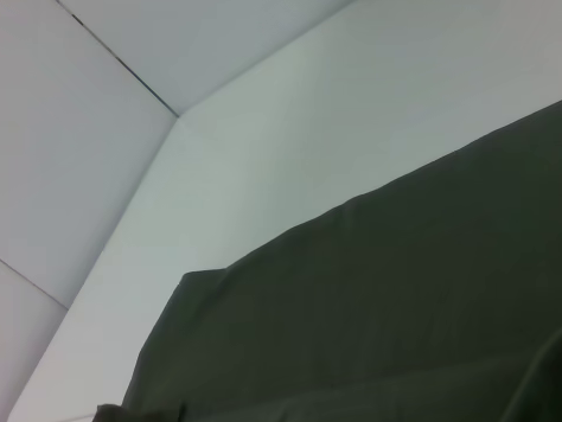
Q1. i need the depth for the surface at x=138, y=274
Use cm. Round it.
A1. ~88cm

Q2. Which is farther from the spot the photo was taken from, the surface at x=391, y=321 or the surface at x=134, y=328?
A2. The surface at x=134, y=328

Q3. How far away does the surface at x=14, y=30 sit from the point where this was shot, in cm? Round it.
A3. ~102cm

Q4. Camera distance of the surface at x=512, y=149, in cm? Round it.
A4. ~52cm

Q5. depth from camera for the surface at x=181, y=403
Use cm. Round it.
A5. ~61cm

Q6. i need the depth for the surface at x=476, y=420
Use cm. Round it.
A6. ~39cm

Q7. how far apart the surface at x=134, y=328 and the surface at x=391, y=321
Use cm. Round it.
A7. ~38cm

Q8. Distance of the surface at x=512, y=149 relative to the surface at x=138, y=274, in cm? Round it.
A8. ~51cm

